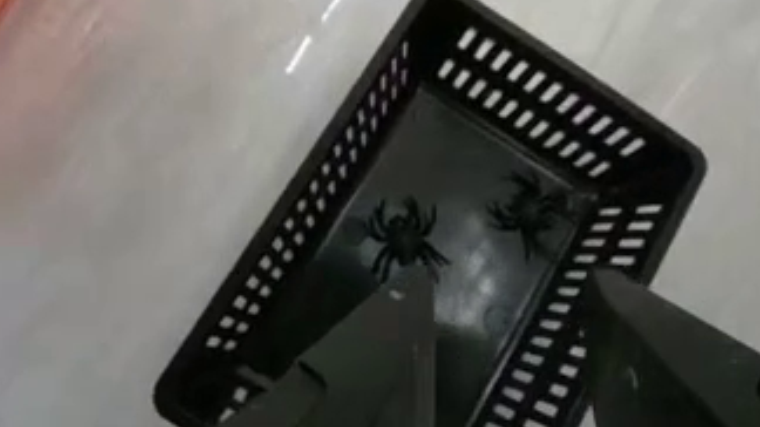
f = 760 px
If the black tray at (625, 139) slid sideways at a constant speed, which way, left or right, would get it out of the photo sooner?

Right

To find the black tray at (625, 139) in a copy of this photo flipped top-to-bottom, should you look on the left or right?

Right

